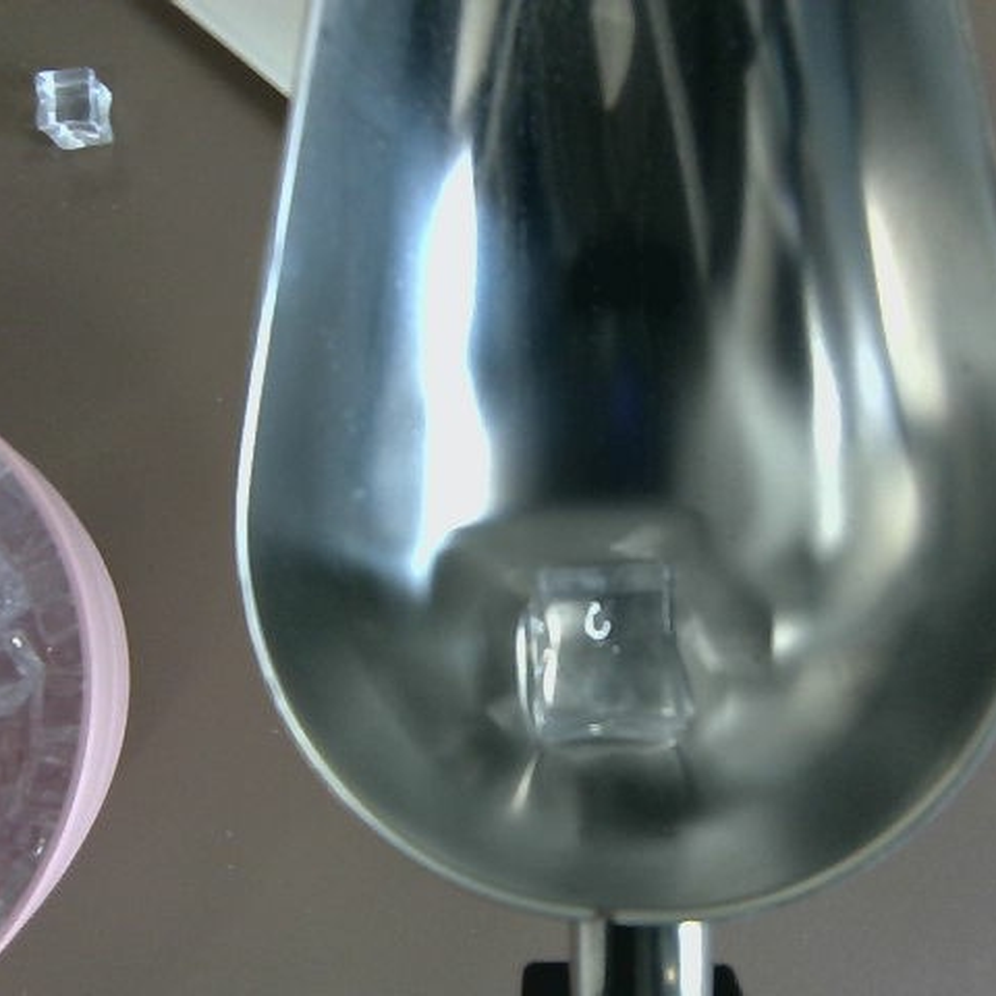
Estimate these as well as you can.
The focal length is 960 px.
Would a ruler show the ice at (71,98) as wider than 0.5 inches? (Y/N) -> Y
Depth of the ice at (71,98) from the viewer? -> 14.9 inches
